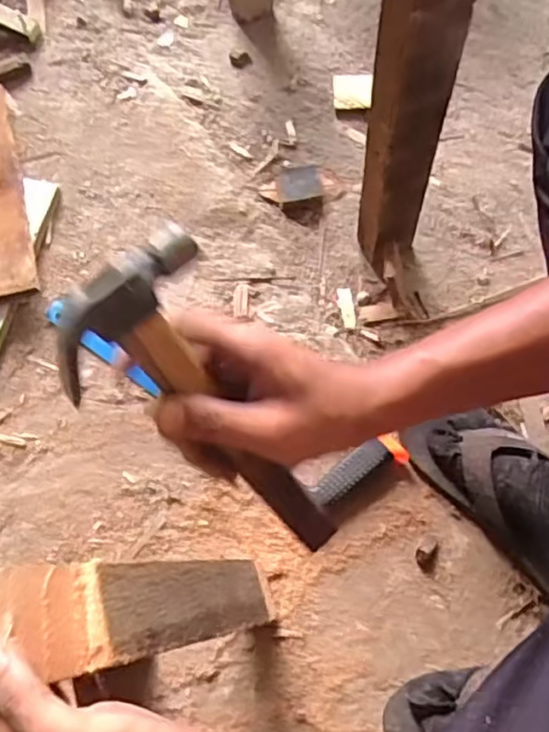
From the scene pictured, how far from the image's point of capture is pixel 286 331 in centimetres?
78.3

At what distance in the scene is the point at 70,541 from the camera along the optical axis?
72.0 centimetres

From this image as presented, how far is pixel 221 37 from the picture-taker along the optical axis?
971 mm

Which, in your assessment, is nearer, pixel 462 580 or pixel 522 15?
pixel 462 580

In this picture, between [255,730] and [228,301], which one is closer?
[255,730]

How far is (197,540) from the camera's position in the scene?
0.711m

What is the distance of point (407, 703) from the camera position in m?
0.620

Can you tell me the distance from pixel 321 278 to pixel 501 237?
0.239 meters

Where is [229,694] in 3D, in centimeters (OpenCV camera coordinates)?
(-4.2, 31.7, 65.7)

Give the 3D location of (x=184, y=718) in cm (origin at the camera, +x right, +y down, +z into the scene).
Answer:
(-8.5, 33.6, 65.2)

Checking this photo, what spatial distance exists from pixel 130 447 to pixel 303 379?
1.386ft

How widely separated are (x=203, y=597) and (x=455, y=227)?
1.868 ft

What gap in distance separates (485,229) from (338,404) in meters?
0.565

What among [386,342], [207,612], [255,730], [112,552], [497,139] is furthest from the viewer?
[497,139]

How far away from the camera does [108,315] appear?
318mm

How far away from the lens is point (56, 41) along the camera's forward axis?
0.937 metres

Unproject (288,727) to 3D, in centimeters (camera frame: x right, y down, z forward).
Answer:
(1.5, 34.3, 64.5)

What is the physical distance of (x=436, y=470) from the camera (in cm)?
70.0

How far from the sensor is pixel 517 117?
2.948ft

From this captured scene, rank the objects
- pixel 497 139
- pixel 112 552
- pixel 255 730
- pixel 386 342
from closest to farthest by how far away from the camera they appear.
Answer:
pixel 255 730 → pixel 112 552 → pixel 386 342 → pixel 497 139

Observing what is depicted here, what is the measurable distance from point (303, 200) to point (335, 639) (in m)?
0.530

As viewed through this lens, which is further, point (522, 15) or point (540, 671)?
point (522, 15)

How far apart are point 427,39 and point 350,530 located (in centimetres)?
46.7
